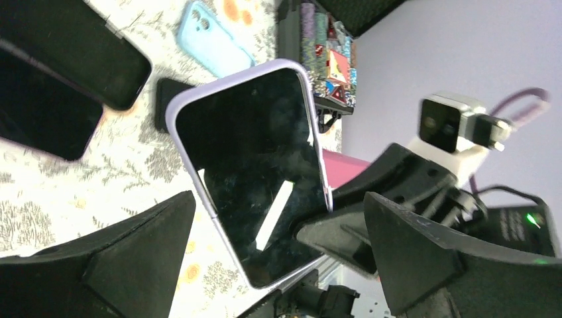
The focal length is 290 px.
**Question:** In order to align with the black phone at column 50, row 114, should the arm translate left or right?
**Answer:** left

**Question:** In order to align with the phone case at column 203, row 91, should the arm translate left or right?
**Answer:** left

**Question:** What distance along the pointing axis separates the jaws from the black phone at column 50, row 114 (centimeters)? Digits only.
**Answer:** 12

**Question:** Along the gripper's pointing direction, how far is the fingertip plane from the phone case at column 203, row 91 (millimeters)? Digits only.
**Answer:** 26

